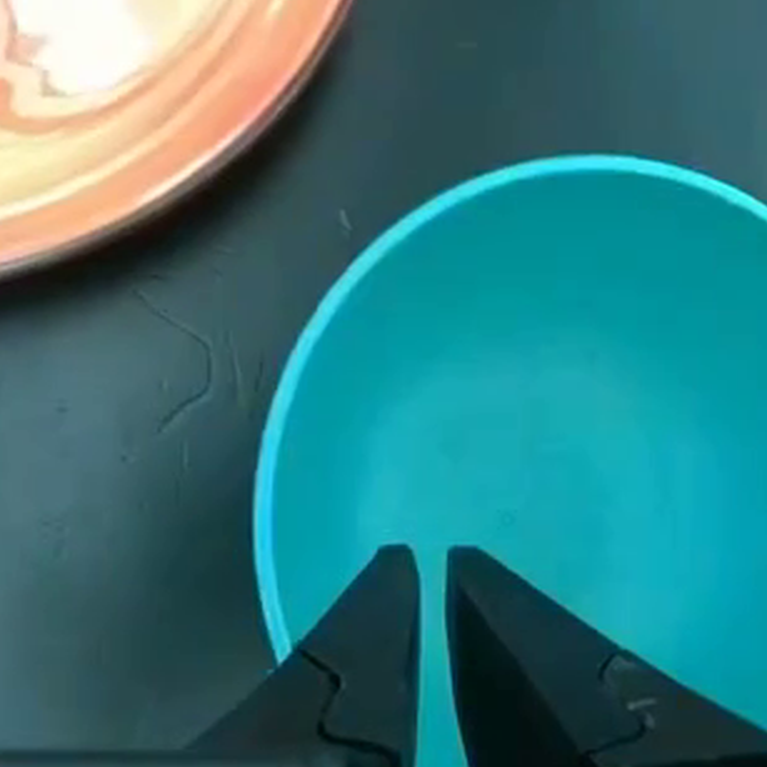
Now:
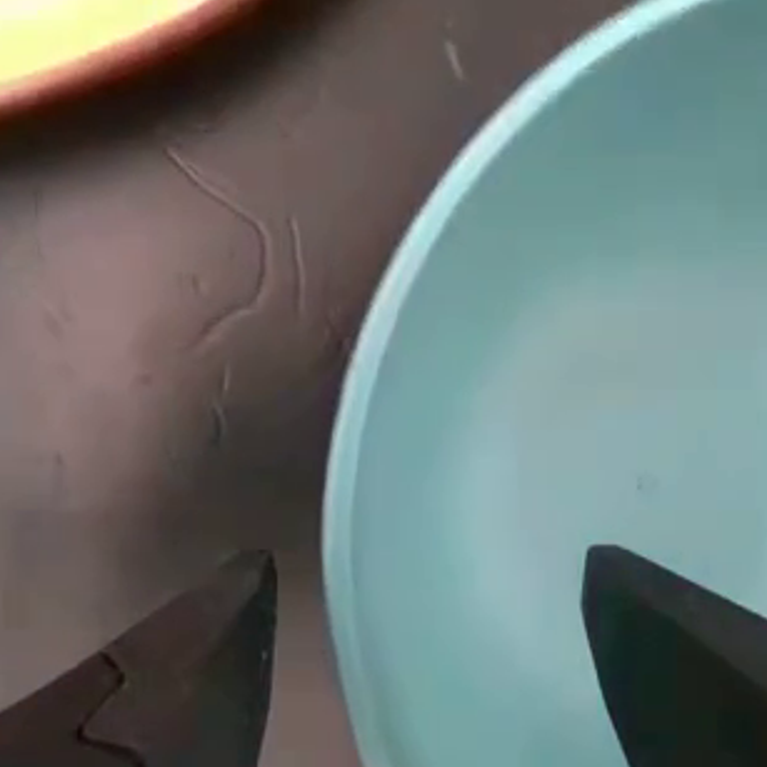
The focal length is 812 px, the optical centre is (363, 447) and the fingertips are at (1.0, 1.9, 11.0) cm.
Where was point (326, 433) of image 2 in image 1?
[251, 488]
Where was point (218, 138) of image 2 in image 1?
[172, 281]
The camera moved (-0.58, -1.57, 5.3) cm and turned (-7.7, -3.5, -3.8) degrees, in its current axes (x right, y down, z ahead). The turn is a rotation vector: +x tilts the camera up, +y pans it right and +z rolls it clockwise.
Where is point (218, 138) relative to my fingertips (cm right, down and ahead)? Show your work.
Match in image 1: (172, 281)
Lens distortion: small
Without the rotation = (172, 281) rotated by (7.7, 3.5, 3.8) degrees = (233, 155)
Parallax in y = 155 − 138 = 17 px
Pixels from centre = 155 − 447 = -292 px
Depth = (focal length × move down − pixels from centre × move ahead) / parallax = (812 × (-1.57) − (-292) × 5.3) / 17 = (-1274.84 − (-1547.6)) / 17 = 272.76 / 17 = 16.0 cm
Right of the camera = (x − centre x) × depth / focal length = (218 − 363) × 16.0 / 812 = -2.9 cm
Down from the camera = (y − centre y) × depth / focal length = (138 − 447) × 16.0 / 812 = -6.1 cm
Offset = (right, down, depth) − fingertips = (-2.9, -6.1, 16.0) − (1.0, 1.9, 11.0) = (-3.9, -8.0, 5.0) cm
Between the fingers? no
